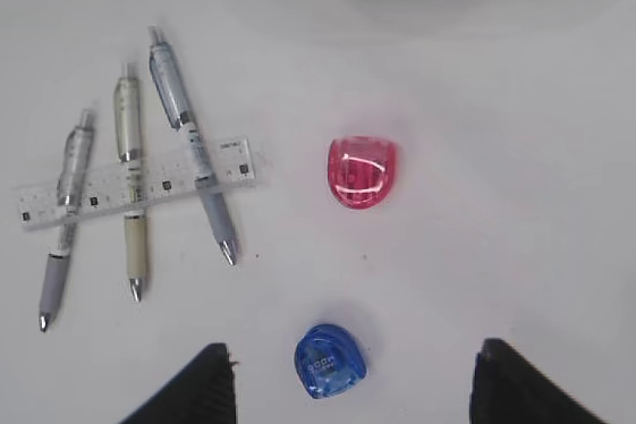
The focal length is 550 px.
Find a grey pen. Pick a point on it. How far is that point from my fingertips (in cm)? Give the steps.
Where the fingertips would meet: pixel (350, 357), depth ≈ 12.1 cm
Grey pen: pixel (162, 60), depth ≈ 33.3 cm
Forward = object depth − fingertip depth = 33.3 − 12.1 = 21.2 cm
Right of the fingertips ≈ -11.3 cm
Down from the fingertips ≈ -13.3 cm
Straight-line distance = √(forward² + right² + down²) = √(21.2² + (-11.3)² + (-13.3)²) = 27.5 cm
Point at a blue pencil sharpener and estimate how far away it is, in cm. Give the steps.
Location: (328, 358)
Opposite edges: (311, 328), (343, 391)
Size in pixels = √((343 − 311)² + (391 − 328)²) = 71 px
True size ≈ 4.2 cm
Distance from the camera = focal length × true size / size in pixels = 550 × 4.2 / 71 = 32.5 cm
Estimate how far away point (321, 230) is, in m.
0.34
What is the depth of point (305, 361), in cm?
32.9
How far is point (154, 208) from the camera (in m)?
0.35
